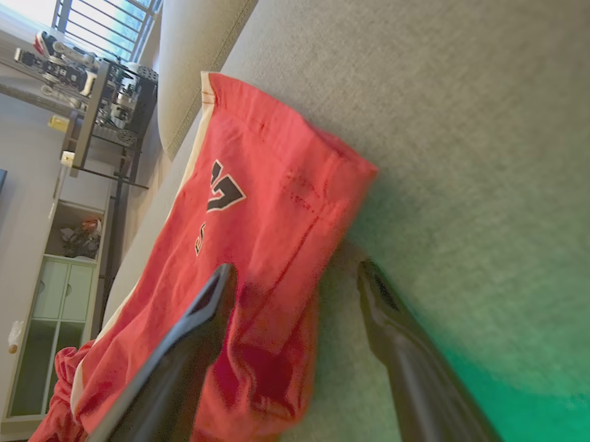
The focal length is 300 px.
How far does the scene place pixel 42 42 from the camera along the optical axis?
269.9 centimetres

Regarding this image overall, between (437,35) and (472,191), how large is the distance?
5.0 cm

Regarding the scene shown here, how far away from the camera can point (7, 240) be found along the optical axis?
2166 millimetres

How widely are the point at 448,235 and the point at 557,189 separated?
2.3 centimetres

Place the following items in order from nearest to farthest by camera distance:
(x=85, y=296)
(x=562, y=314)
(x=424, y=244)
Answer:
(x=562, y=314) → (x=424, y=244) → (x=85, y=296)

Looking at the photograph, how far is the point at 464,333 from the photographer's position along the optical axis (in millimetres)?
69

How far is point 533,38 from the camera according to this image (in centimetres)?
7.2

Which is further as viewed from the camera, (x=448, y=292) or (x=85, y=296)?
(x=85, y=296)

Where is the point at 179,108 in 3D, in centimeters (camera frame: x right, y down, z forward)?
(-19.8, -19.3, 53.3)

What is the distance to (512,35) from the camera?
2.99 inches

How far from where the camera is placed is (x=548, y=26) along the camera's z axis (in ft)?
0.230

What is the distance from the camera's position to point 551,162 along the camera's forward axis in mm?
64

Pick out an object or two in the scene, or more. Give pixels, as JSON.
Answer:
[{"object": "red cloth", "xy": [267, 203]}]

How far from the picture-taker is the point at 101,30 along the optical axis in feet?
10.827

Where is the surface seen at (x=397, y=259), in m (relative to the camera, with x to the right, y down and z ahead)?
(0.029, 0.011, 0.086)

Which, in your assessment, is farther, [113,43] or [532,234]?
[113,43]

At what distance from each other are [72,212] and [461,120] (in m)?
2.871

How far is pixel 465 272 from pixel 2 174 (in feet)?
10.919
